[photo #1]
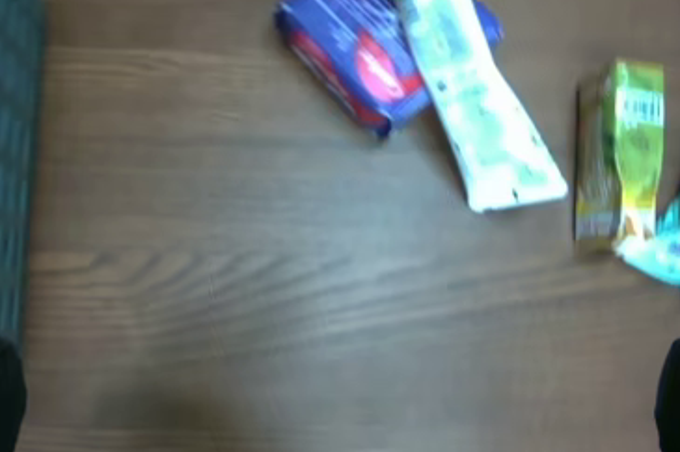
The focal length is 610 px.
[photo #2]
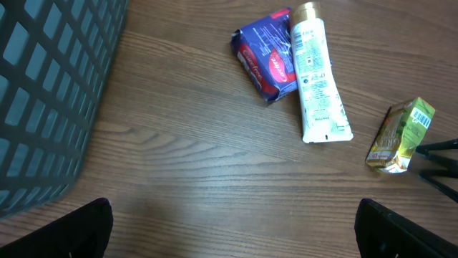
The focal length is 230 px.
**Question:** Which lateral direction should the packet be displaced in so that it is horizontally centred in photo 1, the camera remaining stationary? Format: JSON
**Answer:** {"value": "left"}

